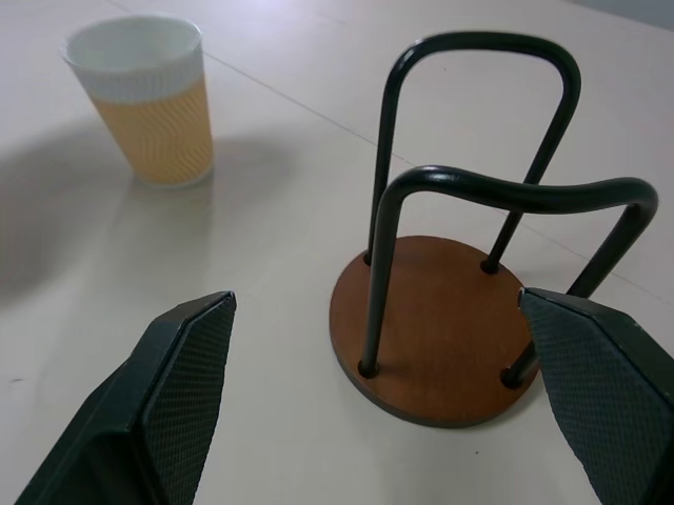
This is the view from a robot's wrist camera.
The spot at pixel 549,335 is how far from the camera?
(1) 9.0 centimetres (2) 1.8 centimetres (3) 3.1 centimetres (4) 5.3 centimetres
(1)
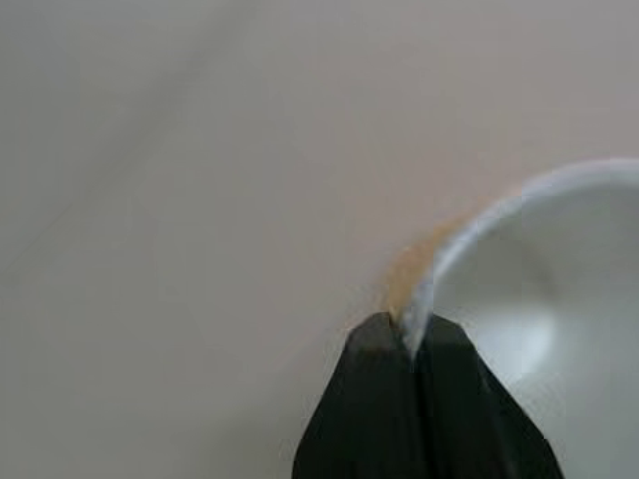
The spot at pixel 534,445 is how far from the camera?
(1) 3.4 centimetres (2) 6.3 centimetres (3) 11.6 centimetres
(2)
